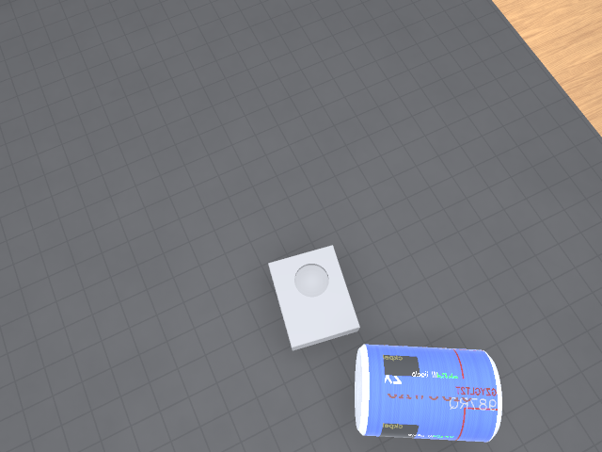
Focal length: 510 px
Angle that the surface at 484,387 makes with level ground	5°
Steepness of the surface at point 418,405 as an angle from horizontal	20°
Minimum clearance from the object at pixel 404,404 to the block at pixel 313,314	0.7 inches
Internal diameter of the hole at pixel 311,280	1.3 inches
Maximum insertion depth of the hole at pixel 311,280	0.2 inches
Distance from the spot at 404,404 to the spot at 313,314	4.6 inches
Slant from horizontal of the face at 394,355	46°
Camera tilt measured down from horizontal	69°
